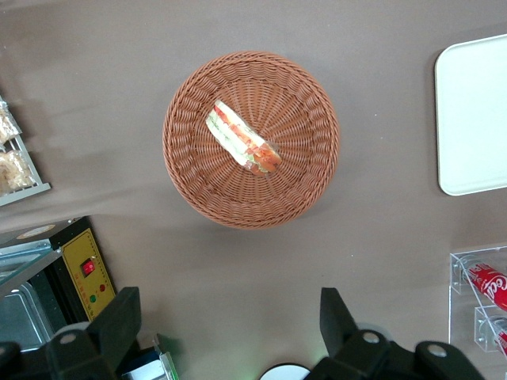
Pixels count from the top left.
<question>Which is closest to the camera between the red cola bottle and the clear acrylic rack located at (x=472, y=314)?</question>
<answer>The red cola bottle is closest.</answer>
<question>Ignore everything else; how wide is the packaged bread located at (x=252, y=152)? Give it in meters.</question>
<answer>Somewhere near 0.048m.</answer>
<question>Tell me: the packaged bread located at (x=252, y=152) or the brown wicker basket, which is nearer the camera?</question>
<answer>That would be the packaged bread.</answer>
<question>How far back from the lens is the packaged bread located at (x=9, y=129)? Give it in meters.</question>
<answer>I'd estimate 0.526m.</answer>
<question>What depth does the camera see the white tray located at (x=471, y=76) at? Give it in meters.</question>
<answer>0.527m or so.</answer>
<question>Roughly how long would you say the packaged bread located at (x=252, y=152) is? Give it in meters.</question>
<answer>It comes to about 0.143m.</answer>
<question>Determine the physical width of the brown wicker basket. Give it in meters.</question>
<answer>The brown wicker basket: about 0.290m.</answer>
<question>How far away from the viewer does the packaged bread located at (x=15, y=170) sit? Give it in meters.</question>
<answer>I'd estimate 0.539m.</answer>
